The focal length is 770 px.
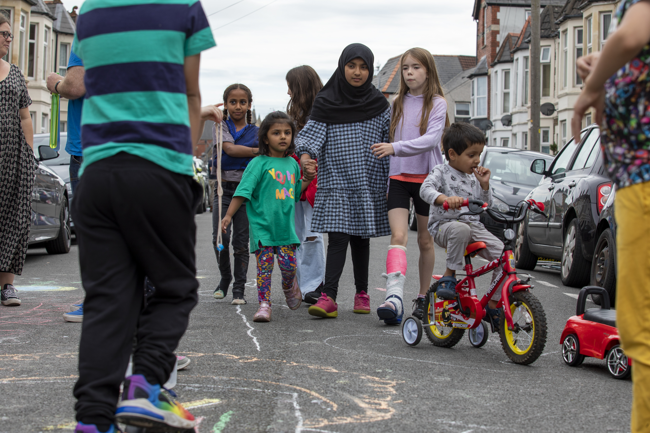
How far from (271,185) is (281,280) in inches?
83.8

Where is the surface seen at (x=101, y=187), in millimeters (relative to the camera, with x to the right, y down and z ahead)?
(-771, -99, 2662)

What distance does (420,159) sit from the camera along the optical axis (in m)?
5.85

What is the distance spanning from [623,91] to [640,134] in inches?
5.9

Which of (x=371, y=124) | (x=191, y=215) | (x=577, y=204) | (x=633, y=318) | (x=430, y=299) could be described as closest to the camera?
(x=633, y=318)

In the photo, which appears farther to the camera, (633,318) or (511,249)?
(511,249)

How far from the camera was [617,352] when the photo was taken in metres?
4.17

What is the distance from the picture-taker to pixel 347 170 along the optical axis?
6.07 metres

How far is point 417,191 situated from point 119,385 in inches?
141

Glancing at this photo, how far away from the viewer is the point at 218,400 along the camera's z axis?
11.4ft

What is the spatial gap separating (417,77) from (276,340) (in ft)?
7.42

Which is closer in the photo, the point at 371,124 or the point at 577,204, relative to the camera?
the point at 371,124

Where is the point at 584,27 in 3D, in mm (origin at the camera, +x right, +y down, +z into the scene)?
(10569, -7714, 31438)

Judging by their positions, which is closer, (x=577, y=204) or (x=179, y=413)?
(x=179, y=413)

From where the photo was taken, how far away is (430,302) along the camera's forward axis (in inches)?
198

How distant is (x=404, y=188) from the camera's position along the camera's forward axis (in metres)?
5.85

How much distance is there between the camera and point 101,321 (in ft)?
8.61

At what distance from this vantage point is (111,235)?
8.85 feet

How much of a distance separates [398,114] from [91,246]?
3.68 m

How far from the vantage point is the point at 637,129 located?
2.48 metres

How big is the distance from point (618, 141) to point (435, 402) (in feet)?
5.10

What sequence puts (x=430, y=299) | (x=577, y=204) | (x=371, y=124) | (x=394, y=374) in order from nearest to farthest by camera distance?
(x=394, y=374) < (x=430, y=299) < (x=371, y=124) < (x=577, y=204)

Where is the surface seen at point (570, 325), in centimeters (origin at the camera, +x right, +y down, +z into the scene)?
(145, 64, 456)
